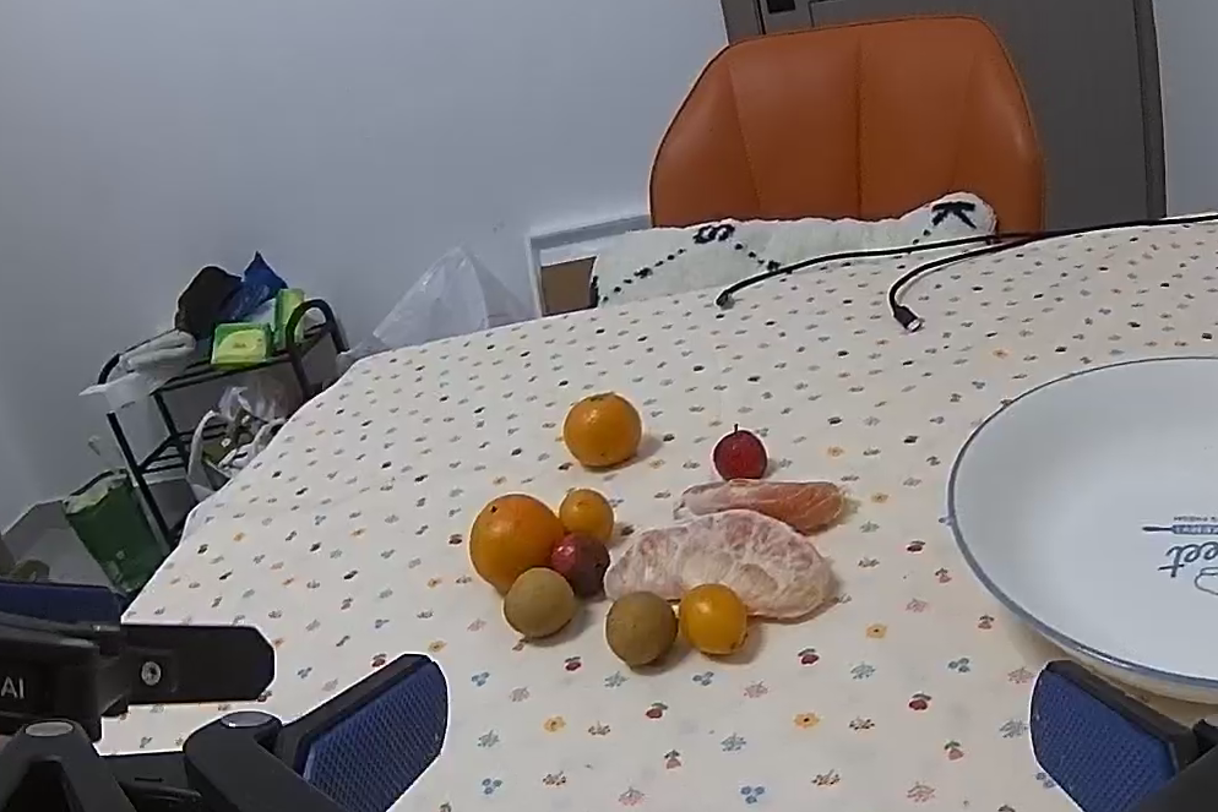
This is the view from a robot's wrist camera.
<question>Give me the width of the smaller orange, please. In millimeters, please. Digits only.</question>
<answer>41</answer>
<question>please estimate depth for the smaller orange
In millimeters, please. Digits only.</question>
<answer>457</answer>
